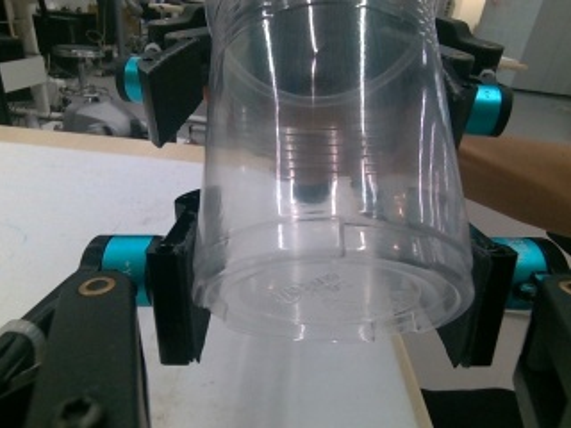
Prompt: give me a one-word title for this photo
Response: grip

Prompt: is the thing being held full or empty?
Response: it looks empty

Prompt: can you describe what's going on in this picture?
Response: a clear plastic cup is held between black gripper pads with shiny blue parts, above a white tabletop. behind it there's a cluttered room with a stool and other equipment on a grey floor.

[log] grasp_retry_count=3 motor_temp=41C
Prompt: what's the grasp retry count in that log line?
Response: 3 retries

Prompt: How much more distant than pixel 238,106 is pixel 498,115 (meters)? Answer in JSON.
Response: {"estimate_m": 0.049}

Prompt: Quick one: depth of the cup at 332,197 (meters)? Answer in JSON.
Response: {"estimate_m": 0.073}

